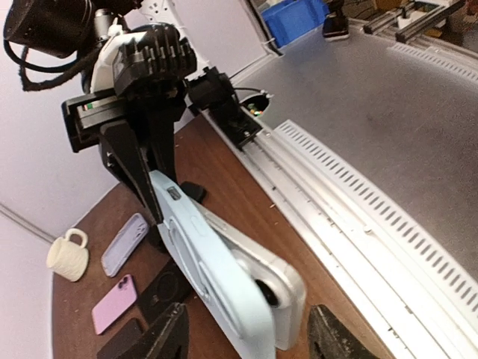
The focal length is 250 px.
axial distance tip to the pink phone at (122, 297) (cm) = 23
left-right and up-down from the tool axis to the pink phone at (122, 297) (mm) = left 247 and down 284
